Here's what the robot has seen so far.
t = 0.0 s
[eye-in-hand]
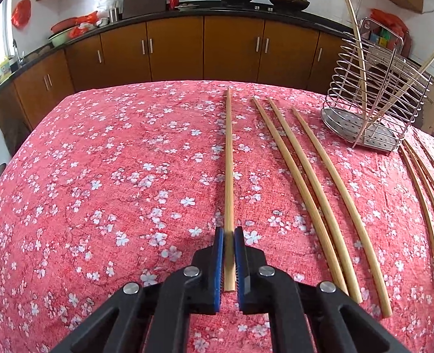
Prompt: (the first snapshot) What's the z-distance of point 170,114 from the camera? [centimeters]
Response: 23.3

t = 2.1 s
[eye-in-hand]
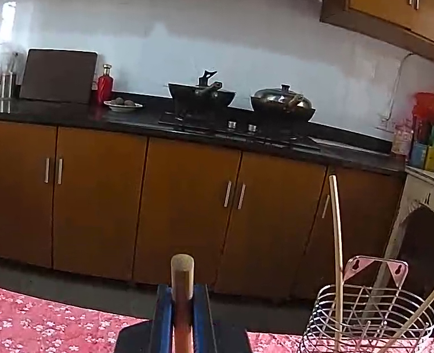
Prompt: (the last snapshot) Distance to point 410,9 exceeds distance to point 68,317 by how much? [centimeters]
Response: 113.2

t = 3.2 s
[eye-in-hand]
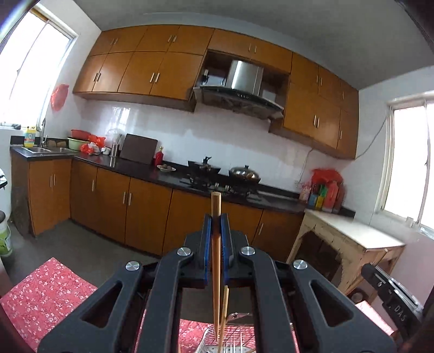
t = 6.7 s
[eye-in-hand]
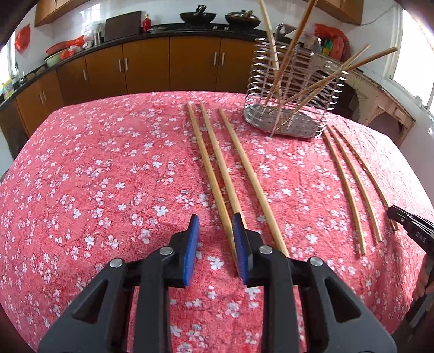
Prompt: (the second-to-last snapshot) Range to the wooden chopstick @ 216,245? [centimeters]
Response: 12.2

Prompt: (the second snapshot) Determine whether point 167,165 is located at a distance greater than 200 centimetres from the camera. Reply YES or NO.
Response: NO.

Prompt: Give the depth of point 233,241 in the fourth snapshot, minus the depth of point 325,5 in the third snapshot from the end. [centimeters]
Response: -168.7

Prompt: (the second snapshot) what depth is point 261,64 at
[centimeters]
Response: 192.8

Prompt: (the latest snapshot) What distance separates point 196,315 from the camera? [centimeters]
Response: 8.7

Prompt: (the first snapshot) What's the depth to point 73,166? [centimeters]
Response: 17.4

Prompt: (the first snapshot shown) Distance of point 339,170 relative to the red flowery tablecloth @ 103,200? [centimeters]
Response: 22.8

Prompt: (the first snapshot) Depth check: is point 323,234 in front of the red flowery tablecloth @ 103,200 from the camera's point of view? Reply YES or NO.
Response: YES.

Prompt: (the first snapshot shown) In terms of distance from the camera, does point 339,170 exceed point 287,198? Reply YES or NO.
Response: YES.

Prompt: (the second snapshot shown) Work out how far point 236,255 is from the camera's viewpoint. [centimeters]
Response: 156.2

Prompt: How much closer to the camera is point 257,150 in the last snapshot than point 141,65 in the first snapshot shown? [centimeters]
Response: 95.5

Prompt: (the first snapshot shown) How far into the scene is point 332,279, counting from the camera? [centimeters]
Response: 10.5

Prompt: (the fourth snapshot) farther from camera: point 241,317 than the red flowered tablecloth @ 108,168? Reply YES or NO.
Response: NO.

